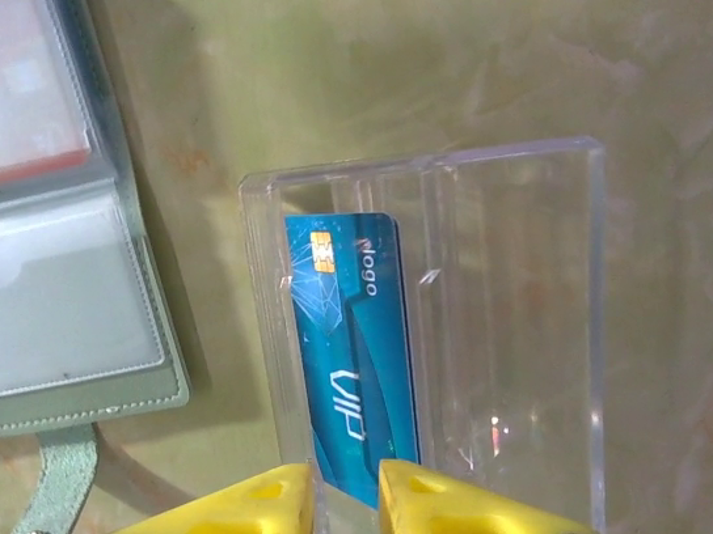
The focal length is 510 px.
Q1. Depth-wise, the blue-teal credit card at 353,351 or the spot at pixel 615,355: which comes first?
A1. The blue-teal credit card at 353,351 sits closer.

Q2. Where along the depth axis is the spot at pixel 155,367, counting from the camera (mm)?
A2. Estimated at 164 mm.

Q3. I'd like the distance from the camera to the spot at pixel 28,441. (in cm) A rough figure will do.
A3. The depth is 18 cm.

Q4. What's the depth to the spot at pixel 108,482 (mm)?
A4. Close to 181 mm.

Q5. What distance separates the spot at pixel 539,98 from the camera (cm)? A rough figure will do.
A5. 16 cm.

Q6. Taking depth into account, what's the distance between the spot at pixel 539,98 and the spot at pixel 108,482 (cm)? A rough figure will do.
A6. ~20 cm

